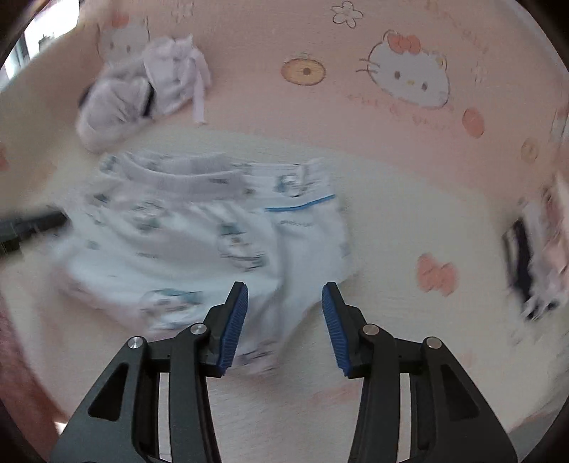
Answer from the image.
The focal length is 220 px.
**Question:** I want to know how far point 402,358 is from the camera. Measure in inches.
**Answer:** 2.6 in.

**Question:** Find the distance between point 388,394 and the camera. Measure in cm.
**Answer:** 4.7 cm.

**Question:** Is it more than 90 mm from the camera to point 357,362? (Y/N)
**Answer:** N.

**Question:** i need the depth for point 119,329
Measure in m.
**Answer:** 0.160 m.

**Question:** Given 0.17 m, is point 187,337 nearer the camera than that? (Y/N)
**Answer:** Y.

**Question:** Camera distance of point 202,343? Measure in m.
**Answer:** 0.075 m.

